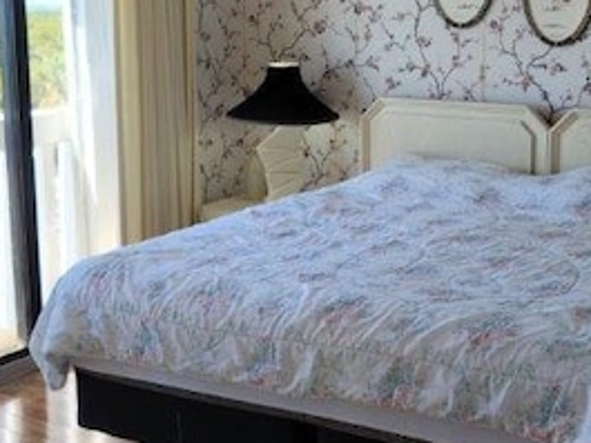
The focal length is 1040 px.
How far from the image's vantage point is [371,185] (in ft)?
14.6

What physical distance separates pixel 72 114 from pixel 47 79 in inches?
9.4

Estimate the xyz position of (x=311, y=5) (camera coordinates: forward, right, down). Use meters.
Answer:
(5.18, 0.08, -1.09)

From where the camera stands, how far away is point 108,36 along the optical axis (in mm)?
4856

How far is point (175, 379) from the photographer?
126 inches

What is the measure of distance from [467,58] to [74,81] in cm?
183

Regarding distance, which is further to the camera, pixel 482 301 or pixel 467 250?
pixel 467 250

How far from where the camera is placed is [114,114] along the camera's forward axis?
4894 mm

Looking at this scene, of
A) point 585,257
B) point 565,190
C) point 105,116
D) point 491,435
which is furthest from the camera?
point 105,116

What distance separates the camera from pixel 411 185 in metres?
4.45

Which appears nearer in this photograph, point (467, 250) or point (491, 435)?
point (491, 435)

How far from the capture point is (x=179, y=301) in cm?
314

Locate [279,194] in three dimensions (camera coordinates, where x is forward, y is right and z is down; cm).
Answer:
(518, -7, -14)

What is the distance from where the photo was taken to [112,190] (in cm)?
496

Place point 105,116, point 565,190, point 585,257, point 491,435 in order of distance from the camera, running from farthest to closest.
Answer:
point 105,116 > point 565,190 > point 585,257 > point 491,435

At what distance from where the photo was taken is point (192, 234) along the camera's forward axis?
3.74m

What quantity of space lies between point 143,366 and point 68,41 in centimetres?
208

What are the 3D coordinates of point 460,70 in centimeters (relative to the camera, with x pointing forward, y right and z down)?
(483, 78, -72)

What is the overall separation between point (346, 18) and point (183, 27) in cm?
80

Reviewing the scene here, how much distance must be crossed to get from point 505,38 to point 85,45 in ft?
6.33

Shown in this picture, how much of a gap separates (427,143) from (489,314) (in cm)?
216

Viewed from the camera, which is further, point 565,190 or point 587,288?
point 565,190

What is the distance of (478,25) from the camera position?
4.74 m
